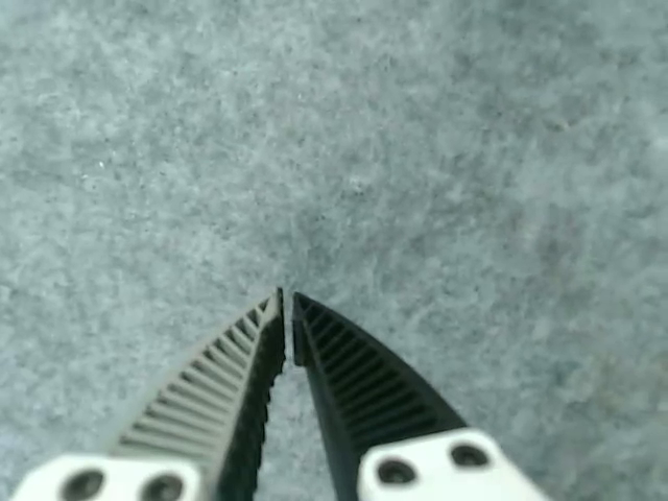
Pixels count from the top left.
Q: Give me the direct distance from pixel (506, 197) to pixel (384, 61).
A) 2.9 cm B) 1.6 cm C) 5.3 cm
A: C)
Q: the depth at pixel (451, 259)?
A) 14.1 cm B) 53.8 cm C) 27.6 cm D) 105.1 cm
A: A)
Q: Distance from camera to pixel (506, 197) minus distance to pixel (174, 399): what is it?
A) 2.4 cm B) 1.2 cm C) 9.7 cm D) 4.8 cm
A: D)
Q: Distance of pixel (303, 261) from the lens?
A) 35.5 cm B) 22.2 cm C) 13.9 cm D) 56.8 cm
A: C)
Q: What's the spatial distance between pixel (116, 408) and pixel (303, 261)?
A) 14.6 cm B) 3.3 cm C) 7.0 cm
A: C)
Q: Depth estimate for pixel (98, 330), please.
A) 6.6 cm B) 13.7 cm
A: B)
